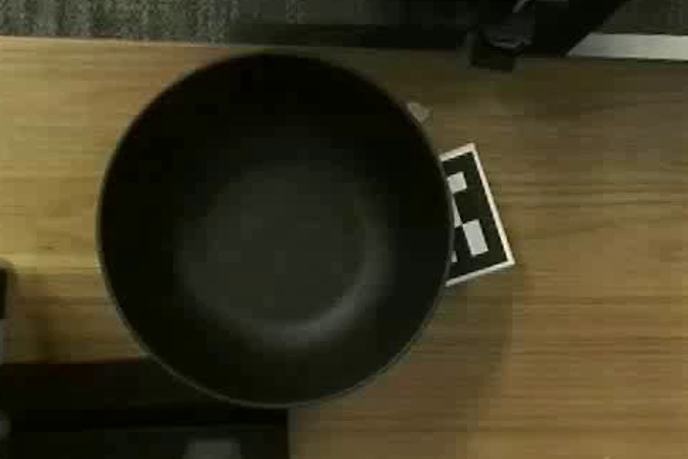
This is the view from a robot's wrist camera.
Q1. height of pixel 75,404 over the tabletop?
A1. Approx. 15 millimeters.

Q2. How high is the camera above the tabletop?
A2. Approx. 572 millimeters.

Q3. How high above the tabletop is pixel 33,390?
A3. Approx. 15 millimeters.

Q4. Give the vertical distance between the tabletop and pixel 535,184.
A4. Approx. 0 millimeters.

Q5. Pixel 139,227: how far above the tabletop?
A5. Approx. 40 millimeters.

